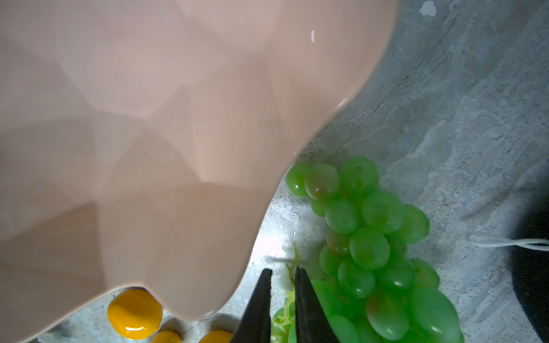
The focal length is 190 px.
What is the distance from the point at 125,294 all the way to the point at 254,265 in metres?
0.09

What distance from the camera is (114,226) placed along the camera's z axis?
0.09 meters

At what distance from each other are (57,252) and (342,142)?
0.505 ft

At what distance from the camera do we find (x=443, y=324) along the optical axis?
8.3 cm

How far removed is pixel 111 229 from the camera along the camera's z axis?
3.60 inches

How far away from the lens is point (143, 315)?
0.14 meters

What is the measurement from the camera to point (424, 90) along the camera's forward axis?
113 millimetres

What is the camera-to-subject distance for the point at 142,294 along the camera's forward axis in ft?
0.46

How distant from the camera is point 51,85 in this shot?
0.337 ft

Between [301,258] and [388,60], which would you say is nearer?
[388,60]

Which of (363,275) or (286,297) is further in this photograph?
(286,297)

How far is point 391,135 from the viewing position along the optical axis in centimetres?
11.9

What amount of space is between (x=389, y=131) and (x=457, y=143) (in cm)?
4.2

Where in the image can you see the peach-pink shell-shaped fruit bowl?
(148,118)

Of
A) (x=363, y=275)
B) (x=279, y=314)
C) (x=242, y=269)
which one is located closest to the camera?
(x=242, y=269)

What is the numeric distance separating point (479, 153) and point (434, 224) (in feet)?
0.16

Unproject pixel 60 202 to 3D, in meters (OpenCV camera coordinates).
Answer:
(-0.110, 0.016, 0.097)

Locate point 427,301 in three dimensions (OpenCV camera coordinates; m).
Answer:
(0.068, 0.056, 0.088)
